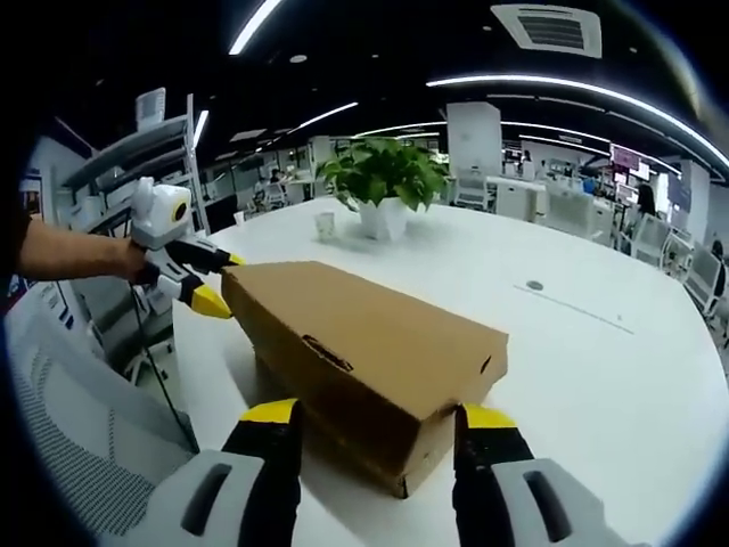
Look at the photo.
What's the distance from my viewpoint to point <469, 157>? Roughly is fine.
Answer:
178 inches from the camera.
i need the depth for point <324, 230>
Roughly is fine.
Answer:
The camera is 29 inches from point <324, 230>.
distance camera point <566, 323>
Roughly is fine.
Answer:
Point <566, 323> sits about 12 inches away.
